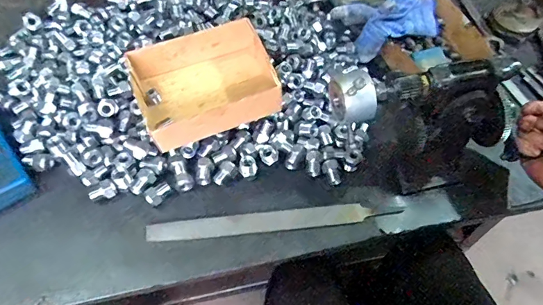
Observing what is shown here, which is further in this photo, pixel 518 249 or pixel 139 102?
pixel 518 249

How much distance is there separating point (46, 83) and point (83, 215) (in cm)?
17.9

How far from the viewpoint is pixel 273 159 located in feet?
1.677

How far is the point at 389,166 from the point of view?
51.6 cm

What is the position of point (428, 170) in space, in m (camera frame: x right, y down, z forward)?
(0.203, 0.024, 0.511)

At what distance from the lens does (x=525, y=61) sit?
2.163 ft

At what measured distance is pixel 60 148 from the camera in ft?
1.688

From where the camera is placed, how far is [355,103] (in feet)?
1.198

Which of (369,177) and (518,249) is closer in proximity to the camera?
(369,177)

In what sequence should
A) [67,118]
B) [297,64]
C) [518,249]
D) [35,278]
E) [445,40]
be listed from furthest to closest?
[518,249]
[445,40]
[297,64]
[67,118]
[35,278]

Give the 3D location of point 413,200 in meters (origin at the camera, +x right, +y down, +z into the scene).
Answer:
(0.182, 0.062, 0.506)

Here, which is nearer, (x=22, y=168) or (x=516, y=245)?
(x=22, y=168)

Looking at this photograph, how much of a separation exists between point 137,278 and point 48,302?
9.1 cm

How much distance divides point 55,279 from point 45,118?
0.672 ft

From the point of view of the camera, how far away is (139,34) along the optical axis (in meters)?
0.631

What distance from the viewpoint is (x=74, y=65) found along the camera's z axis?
0.573 meters

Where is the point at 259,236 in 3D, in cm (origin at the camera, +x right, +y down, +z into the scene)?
(-1.4, 10.1, 48.5)

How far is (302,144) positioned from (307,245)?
0.422ft

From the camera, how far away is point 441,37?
65.4 centimetres

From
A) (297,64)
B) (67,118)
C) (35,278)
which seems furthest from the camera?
(297,64)

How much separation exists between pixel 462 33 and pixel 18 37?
26.26 inches

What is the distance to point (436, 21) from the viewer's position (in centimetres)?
63.0

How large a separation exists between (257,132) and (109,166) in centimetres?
18.2
